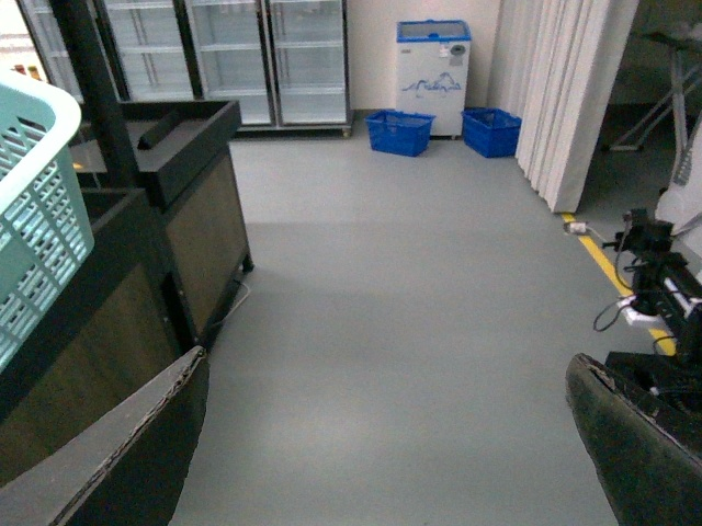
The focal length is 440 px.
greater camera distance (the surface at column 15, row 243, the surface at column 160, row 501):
the surface at column 15, row 243
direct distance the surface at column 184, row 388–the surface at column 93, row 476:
2.4 cm
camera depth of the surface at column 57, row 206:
37.3 cm
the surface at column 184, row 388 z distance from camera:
8.5 cm
